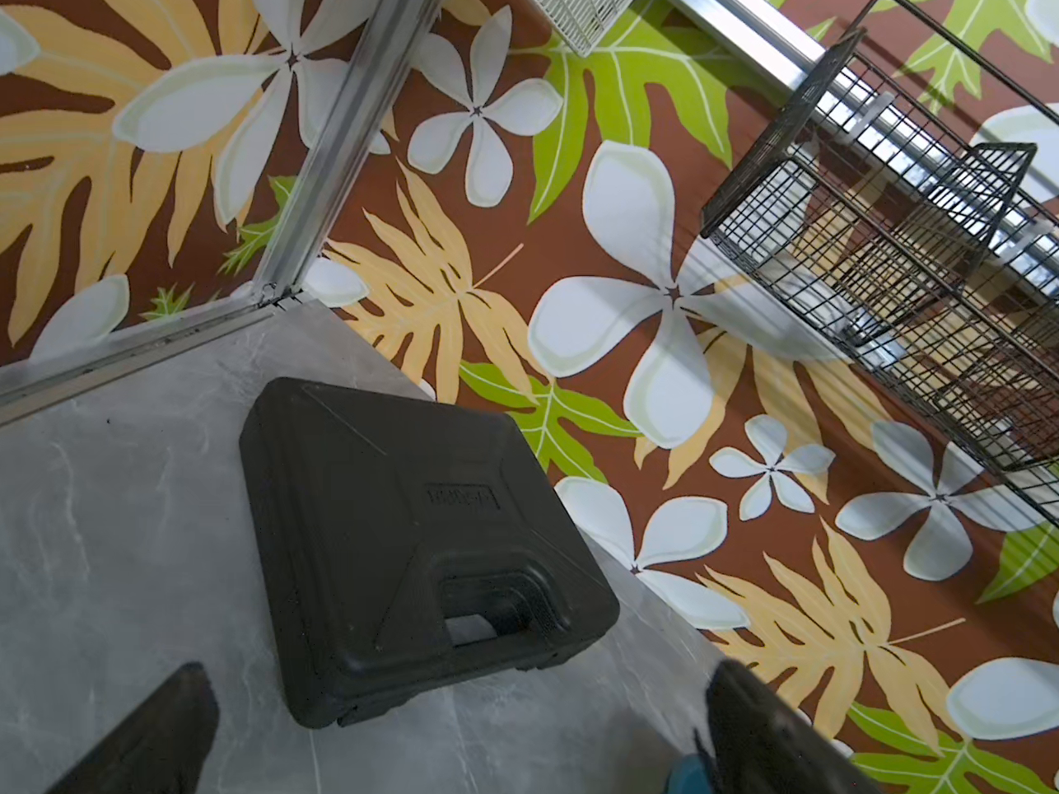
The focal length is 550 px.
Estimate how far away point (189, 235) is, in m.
0.449
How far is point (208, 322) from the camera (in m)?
0.513
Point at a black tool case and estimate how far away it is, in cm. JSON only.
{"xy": [416, 530], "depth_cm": 32.7}
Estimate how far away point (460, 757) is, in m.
0.318
